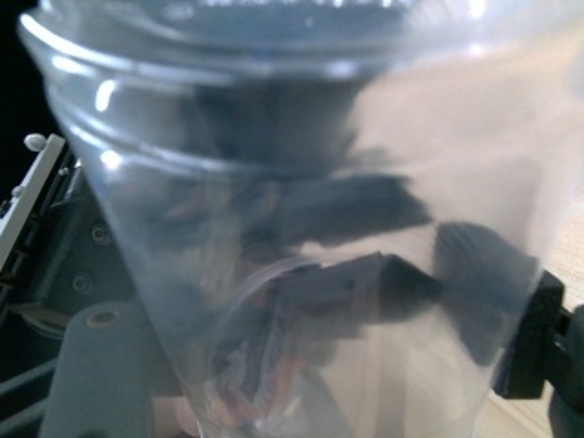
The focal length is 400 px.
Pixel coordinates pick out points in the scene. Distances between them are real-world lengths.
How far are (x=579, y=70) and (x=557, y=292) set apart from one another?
0.178m

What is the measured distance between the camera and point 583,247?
18.5cm

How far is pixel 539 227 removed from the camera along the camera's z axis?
0.195m

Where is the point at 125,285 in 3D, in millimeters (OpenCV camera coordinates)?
(-61, 25, 146)

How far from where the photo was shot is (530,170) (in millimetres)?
189

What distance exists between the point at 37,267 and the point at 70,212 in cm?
2.3

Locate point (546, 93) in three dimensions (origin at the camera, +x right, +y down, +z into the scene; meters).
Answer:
(0.125, -0.061, 0.191)

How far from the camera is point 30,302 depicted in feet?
0.434

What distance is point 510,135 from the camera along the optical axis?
0.606 ft

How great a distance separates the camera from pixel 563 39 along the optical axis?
0.647 ft

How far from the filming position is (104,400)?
51mm

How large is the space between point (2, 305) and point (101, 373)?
109mm

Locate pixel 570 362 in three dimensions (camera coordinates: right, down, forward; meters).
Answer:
(0.049, 0.025, 0.068)

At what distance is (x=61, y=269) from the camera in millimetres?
133

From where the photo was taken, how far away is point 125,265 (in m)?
0.151
